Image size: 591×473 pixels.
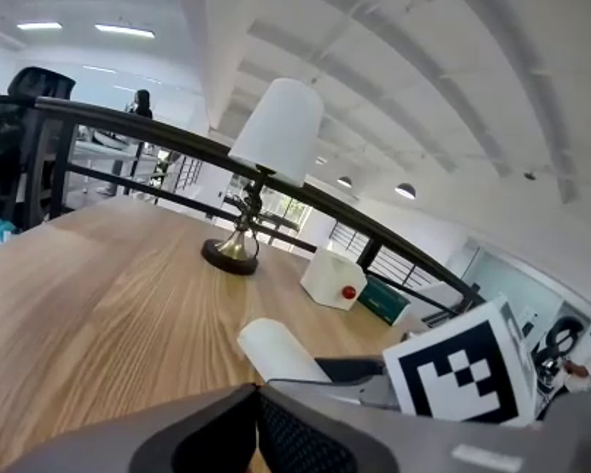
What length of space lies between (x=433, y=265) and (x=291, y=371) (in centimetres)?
130.3

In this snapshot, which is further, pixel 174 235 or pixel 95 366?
pixel 174 235

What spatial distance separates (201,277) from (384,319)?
52.0cm

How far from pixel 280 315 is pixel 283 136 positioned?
315 mm

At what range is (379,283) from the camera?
0.666 m

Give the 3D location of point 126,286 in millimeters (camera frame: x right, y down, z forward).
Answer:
(-221, 60, 232)

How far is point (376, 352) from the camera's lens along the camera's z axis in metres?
0.402

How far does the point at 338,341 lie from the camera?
0.373 meters

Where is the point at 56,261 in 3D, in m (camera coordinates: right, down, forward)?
(-0.319, 0.019, 0.192)

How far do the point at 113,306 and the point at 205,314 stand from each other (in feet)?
0.394

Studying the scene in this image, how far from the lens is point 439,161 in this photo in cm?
508.4

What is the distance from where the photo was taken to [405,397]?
0.097m

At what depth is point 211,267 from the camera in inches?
16.14

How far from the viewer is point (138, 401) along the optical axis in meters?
0.112

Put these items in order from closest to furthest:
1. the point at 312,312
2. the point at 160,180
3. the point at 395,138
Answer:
the point at 312,312, the point at 160,180, the point at 395,138

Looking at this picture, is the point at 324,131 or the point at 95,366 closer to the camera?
the point at 95,366

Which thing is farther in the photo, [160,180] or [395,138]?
[395,138]

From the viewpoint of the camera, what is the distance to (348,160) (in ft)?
21.022

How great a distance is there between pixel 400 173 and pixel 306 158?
22.349 feet

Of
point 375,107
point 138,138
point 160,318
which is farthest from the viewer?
point 375,107

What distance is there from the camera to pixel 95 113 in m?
0.564

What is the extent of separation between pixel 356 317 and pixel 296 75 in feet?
17.058

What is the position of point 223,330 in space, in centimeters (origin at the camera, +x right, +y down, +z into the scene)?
(-9.0, 11.9, 25.3)
